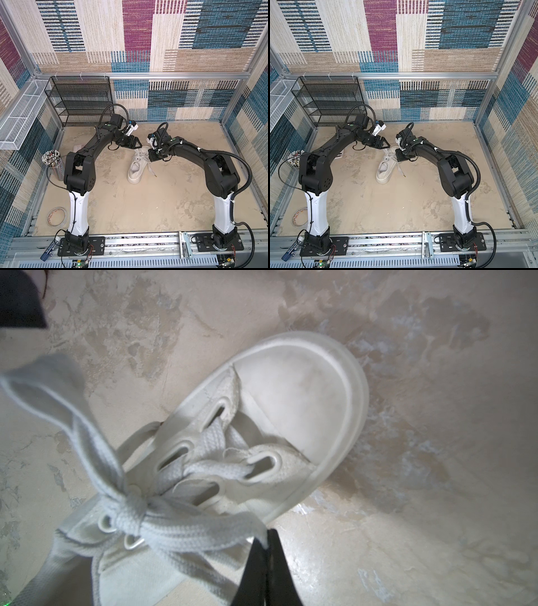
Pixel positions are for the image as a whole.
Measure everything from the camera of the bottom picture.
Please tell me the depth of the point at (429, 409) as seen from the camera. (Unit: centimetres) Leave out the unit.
11.8
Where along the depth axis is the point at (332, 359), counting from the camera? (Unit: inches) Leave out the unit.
3.4
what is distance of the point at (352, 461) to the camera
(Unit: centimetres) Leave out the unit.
13.1
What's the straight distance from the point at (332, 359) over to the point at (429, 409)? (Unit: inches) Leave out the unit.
3.1
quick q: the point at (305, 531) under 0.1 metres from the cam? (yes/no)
no
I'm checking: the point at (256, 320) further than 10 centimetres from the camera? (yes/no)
yes
